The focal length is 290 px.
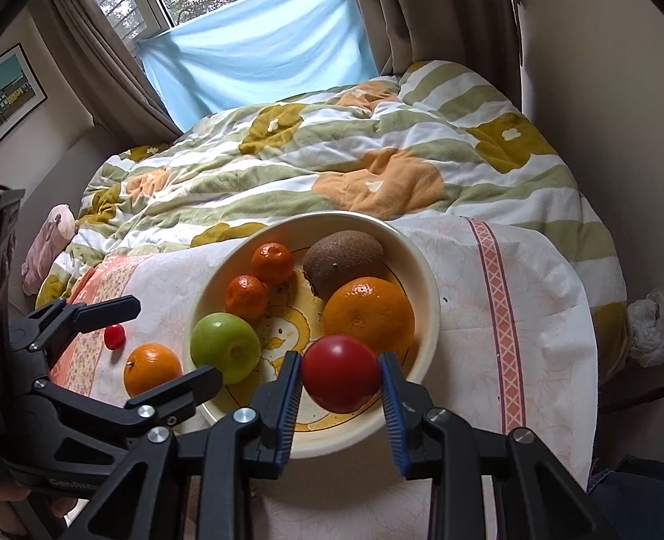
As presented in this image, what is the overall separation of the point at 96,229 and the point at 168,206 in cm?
40.0

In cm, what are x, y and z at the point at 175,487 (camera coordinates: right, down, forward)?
(-4.3, 5.8, 5.3)

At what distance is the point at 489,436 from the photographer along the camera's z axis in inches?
2.70

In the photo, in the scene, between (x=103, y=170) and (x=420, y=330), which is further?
(x=103, y=170)

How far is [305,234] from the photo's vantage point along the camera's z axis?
26.4cm

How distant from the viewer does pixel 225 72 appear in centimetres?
115.2

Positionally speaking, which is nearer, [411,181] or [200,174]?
[411,181]

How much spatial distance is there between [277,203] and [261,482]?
0.557 meters

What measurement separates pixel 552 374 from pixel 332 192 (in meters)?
0.535

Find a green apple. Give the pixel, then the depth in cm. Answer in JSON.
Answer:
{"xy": [225, 347], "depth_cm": 18.3}

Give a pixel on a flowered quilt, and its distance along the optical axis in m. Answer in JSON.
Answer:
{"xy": [338, 152], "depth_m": 0.673}

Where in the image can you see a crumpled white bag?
(650, 326)

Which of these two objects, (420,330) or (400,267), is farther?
(400,267)

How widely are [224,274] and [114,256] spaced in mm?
402

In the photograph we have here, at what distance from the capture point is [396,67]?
2.938 ft

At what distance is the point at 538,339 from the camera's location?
0.165m

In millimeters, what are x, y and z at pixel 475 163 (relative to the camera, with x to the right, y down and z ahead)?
(301, -229, 532)

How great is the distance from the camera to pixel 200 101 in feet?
4.190

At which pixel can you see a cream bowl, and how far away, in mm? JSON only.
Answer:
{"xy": [426, 266], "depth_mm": 193}

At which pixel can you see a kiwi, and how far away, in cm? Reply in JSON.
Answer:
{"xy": [342, 257], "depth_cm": 20.2}

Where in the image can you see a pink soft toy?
(49,243)

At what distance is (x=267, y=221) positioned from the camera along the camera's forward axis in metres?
0.620

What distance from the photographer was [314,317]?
22.8cm
